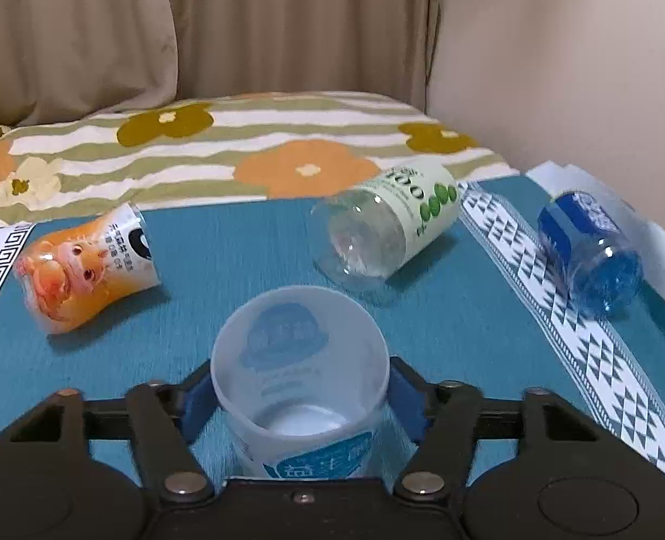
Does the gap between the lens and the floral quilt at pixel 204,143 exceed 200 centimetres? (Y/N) N
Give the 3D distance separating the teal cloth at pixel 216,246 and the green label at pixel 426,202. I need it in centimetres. 15.2 centimetres
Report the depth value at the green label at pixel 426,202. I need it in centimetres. 25.3 centimetres
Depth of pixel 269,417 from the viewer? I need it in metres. 0.173 metres
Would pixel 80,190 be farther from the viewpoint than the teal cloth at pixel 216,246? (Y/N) Y
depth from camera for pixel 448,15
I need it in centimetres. 109.0 centimetres
